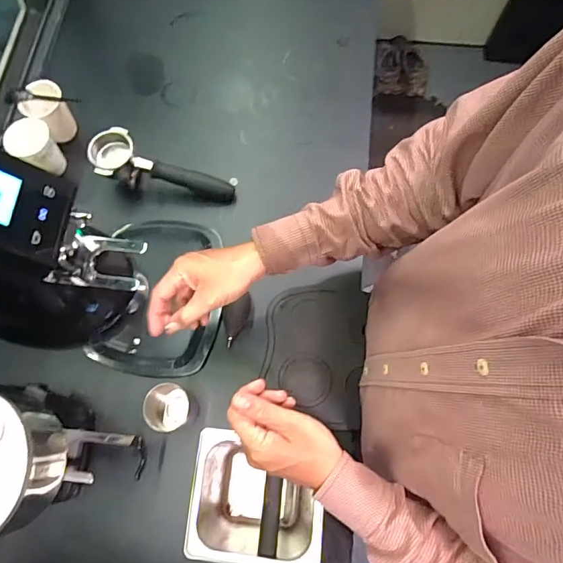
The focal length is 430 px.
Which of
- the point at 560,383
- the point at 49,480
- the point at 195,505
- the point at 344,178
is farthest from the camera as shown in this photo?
the point at 195,505

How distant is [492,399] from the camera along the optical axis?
27.6cm

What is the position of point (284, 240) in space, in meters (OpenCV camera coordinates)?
(0.003, -0.043, 0.461)

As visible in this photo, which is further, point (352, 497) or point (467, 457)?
point (352, 497)

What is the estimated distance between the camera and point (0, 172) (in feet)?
1.28

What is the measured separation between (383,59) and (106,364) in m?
1.76

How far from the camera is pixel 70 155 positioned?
2.440 feet

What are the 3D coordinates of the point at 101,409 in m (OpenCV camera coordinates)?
(-0.261, 0.186, 0.604)

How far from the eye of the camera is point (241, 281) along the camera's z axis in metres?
0.47

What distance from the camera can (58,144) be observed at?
0.73 metres

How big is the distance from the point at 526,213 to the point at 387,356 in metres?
0.23

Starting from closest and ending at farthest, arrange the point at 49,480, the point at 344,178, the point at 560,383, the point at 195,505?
the point at 560,383 < the point at 49,480 < the point at 344,178 < the point at 195,505

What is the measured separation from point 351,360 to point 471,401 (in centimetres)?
33.4

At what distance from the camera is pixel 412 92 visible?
1.98 metres

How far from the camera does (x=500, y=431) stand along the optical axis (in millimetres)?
267

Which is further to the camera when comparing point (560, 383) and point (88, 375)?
point (88, 375)

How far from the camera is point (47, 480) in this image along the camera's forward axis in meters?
0.38

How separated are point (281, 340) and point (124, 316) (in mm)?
243

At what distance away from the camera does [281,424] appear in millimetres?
412

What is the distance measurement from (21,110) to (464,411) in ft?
2.50

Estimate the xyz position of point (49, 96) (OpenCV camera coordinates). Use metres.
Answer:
(-0.368, -0.293, 0.679)

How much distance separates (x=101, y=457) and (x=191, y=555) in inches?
7.16
